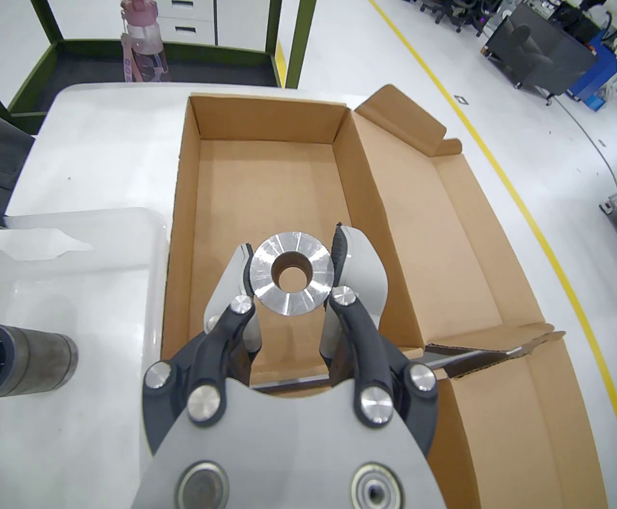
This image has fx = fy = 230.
<question>ok so pixel column 498, row 335 and the box at column 269, row 193, which one is further away from the camera in this shot</question>
<answer>the box at column 269, row 193</answer>
<question>Between pixel column 511, row 237 and the box at column 269, row 193, how far is it in meters? A rough figure will do.</question>
<answer>1.50 meters</answer>
<question>How far does the camera sit from pixel column 355, row 395 in meters? A rough figure will do.</question>
<answer>0.06 meters</answer>
<question>Give me the direct distance from pixel column 187, row 178 to pixel column 185, row 310. Use meters. A rough figure will do.</question>
<answer>0.14 meters</answer>
<question>whether pixel column 185, row 310 is farther from the viewer than pixel column 511, row 237
True or false?</question>
<answer>false</answer>
